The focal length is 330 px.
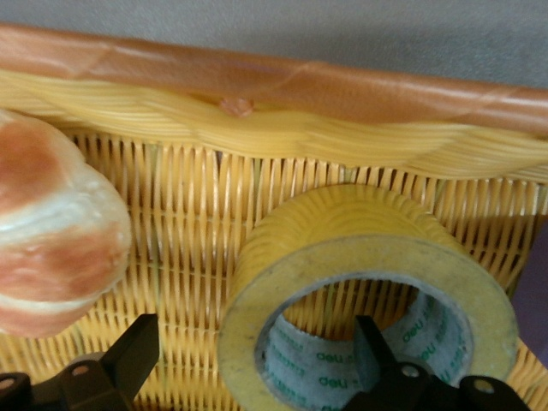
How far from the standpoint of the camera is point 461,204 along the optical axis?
15.3 cm

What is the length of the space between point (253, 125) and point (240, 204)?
5.9 centimetres

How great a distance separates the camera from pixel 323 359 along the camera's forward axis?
17.3 centimetres

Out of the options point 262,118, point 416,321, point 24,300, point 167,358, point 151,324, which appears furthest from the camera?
point 167,358

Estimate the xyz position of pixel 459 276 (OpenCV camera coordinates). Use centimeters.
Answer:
(6.1, 2.2, 11.0)

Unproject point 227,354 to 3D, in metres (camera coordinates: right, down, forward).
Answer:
(-0.019, 0.056, 0.128)

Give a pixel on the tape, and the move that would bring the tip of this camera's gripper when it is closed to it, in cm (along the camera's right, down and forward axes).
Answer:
(368, 223), offset (4.2, -5.7, -4.9)

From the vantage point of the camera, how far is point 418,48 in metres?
0.13

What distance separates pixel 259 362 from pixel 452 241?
8.9cm

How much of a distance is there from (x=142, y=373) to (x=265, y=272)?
71 mm

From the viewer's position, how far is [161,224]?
6.28 inches

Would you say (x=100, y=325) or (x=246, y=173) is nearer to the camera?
(x=246, y=173)

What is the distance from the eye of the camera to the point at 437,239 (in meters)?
0.11

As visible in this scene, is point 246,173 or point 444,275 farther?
point 246,173

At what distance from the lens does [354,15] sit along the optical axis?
12.8 centimetres

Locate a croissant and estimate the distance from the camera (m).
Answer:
[51, 223], 0.113 m

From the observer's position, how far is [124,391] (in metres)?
0.12

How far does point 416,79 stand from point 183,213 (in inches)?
4.54

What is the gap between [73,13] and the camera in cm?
13.0
